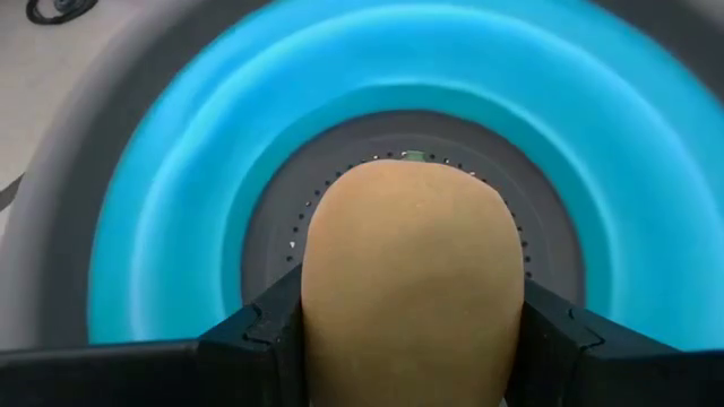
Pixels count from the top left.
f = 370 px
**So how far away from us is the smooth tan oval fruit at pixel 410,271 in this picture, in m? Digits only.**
0.063

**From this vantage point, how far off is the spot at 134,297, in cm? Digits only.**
10.1

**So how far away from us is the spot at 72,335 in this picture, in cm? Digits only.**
8.6

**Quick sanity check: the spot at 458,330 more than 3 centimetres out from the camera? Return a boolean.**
True

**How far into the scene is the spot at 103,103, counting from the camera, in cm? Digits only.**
9.6

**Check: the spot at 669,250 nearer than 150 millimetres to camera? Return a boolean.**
True

